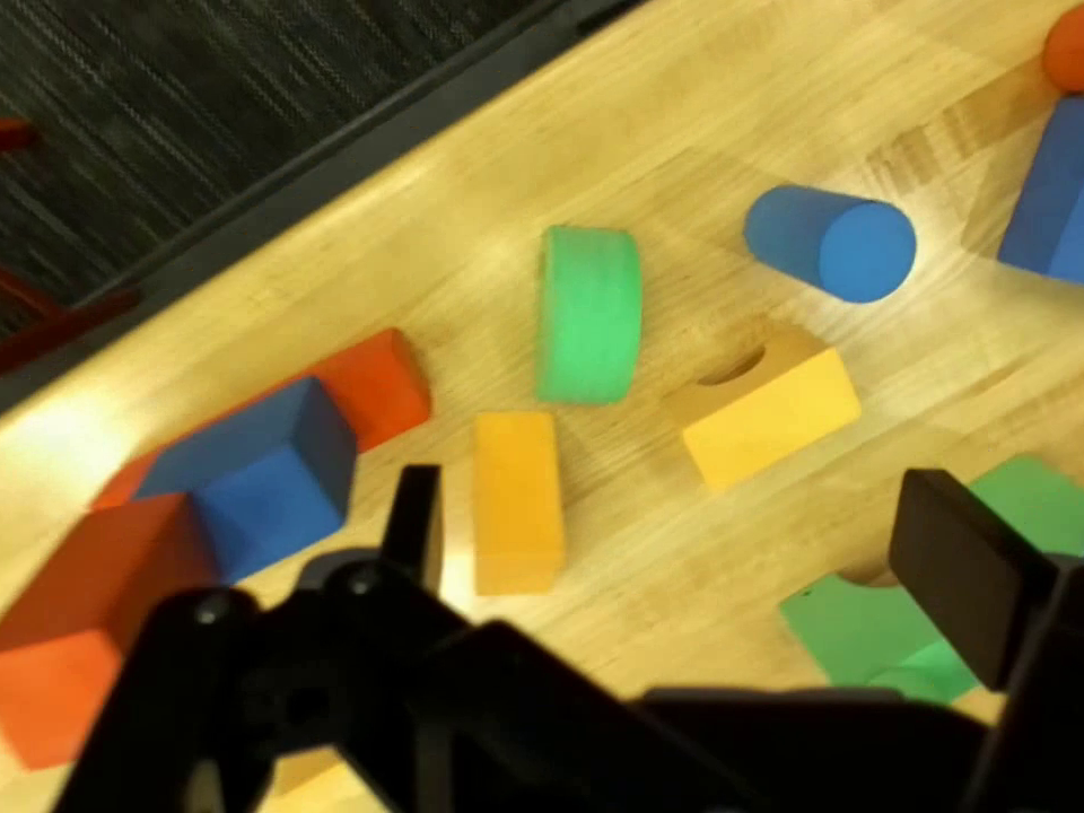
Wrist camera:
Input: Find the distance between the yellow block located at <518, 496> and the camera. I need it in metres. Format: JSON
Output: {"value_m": 0.374}
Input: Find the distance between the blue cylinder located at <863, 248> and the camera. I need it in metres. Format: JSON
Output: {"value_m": 0.301}
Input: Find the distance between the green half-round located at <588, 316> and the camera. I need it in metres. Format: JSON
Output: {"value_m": 0.341}
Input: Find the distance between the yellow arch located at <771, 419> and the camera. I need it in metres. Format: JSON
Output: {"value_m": 0.367}
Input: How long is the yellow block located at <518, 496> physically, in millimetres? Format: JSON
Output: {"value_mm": 90}
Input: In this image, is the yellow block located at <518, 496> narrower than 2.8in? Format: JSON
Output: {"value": true}
